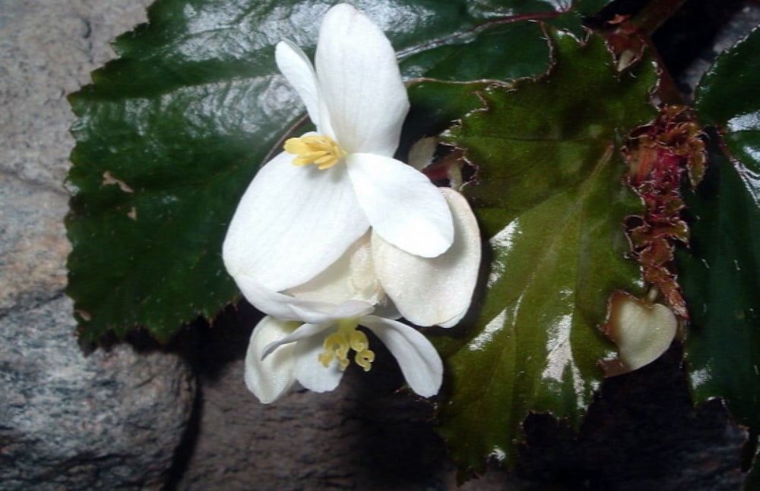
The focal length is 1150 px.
**Tell me the distance from the viewpoint to the dark green leaf @ [543, 247]. Roughly is fine. Reply in plain English.**
13 centimeters.

**So which is further, pixel [197, 154] or the flower center @ [315, 151]? Reply in plain English.**
I'd go with pixel [197, 154].

**Say whether pixel [191, 273] is located less than 21 centimeters from the camera that shot this. (yes/no)**
yes

